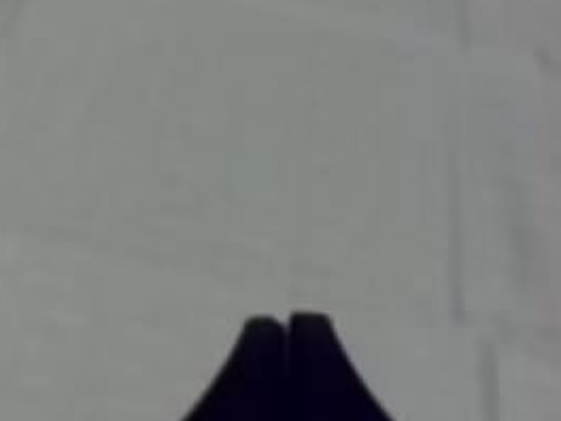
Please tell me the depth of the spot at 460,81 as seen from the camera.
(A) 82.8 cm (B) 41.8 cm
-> B
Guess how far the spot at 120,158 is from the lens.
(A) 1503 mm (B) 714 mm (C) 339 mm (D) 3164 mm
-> C
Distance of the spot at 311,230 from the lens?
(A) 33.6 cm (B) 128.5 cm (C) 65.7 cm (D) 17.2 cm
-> A
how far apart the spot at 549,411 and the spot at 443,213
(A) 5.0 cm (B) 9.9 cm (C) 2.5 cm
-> B
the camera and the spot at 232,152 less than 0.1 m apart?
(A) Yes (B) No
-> B
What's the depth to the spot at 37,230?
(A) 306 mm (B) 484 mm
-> A
